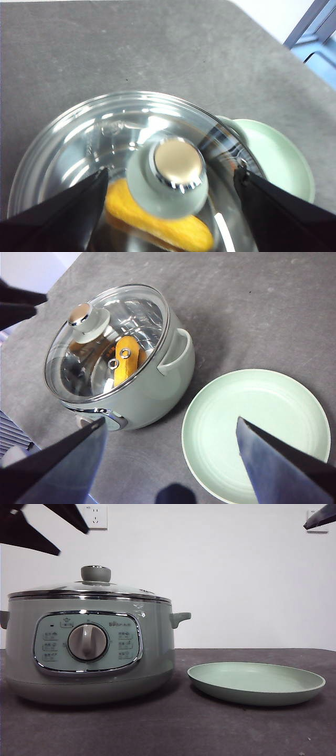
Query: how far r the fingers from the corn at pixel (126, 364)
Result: 11.7 inches
